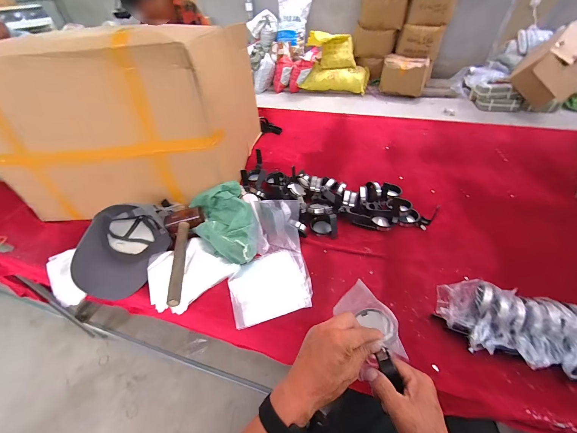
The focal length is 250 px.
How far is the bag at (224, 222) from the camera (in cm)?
65.1
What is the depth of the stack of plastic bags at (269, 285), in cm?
60.1
